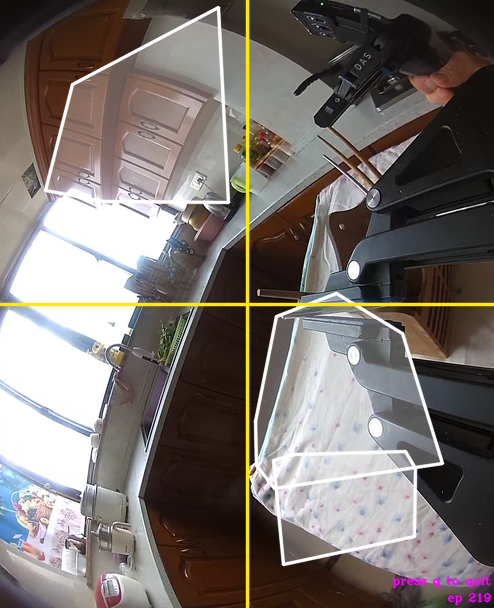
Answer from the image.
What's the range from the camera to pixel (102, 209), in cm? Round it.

140 cm

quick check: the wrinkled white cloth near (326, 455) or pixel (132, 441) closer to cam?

the wrinkled white cloth near (326, 455)

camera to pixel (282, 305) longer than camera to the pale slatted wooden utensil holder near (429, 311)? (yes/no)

yes

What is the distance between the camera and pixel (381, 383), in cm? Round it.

6 cm

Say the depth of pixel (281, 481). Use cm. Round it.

32 cm

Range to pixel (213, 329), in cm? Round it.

116 cm

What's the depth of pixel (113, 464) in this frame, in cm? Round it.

124 cm

